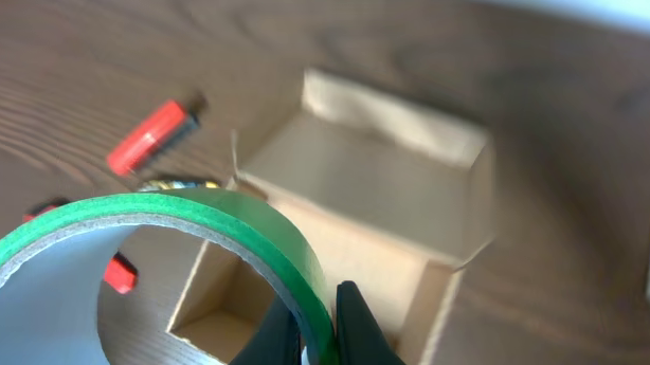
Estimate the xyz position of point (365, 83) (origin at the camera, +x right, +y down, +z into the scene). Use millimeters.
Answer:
(46, -113, 389)

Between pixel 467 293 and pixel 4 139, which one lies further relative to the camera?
pixel 4 139

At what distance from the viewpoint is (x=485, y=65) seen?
380mm

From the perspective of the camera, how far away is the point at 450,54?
386 mm

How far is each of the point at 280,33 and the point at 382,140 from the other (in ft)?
0.60

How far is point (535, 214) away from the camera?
13.74 inches

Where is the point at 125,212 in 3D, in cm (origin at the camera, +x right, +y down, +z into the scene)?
(-4.6, 0.7, 7.8)

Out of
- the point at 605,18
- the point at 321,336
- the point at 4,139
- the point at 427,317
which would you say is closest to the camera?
the point at 321,336

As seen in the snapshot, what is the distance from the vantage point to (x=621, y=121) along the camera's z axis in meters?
0.36

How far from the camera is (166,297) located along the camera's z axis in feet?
1.21

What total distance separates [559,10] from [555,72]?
0.07 m

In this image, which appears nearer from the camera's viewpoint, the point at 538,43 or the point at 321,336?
the point at 321,336

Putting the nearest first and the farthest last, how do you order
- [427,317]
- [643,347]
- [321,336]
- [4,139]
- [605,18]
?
[321,336] < [427,317] < [643,347] < [605,18] < [4,139]

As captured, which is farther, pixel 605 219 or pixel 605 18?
pixel 605 18

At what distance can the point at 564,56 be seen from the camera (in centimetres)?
37.3

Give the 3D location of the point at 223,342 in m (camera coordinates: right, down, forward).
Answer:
(-0.089, 0.141, 0.301)

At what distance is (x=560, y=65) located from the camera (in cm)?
37.2

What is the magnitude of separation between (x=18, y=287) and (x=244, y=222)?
5.6 centimetres

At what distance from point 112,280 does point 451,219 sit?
35.4 cm

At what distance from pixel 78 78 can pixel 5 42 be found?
0.398 ft

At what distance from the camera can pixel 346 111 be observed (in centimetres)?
36.4

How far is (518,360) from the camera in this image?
32.8 centimetres

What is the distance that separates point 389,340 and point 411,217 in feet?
0.45
